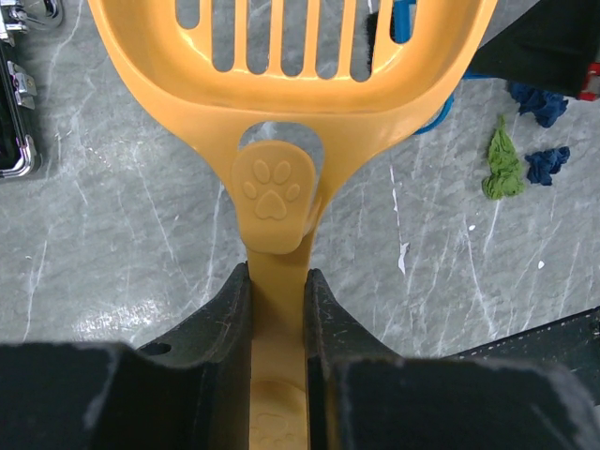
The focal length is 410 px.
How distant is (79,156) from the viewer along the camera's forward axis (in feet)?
1.031

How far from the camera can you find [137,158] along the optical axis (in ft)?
1.070

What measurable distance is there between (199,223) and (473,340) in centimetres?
31.9

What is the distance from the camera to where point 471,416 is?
0.032 metres

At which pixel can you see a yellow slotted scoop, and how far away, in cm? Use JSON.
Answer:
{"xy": [290, 84], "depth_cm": 11.6}

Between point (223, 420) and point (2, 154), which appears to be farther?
point (2, 154)

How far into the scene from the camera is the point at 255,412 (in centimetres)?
13.4

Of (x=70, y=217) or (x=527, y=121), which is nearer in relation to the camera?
(x=70, y=217)

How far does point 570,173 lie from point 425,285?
0.215m

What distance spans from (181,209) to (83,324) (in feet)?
0.403

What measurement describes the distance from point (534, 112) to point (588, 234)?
0.168 meters

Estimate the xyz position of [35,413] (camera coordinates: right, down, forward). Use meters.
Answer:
(-0.021, 0.015, 0.032)

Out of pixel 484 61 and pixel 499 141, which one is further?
pixel 499 141

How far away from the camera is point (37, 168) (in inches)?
11.42

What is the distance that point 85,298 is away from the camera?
32.8cm

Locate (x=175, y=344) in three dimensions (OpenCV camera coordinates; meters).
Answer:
(-0.024, 0.023, 0.078)

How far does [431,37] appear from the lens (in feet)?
0.353

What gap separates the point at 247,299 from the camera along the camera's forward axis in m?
0.110
